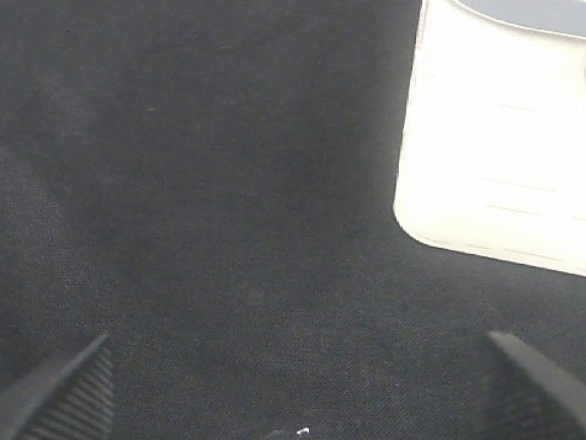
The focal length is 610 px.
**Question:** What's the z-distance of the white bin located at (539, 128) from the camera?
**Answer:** Maybe 0.335 m.

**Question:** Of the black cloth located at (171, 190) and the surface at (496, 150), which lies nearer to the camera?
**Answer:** The surface at (496, 150) is closer to the camera.

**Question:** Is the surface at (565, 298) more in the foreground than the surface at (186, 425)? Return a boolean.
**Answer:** false

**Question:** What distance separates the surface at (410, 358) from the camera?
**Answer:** Around 0.396 m.

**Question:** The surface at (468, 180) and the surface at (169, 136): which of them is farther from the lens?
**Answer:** I think the surface at (169, 136).

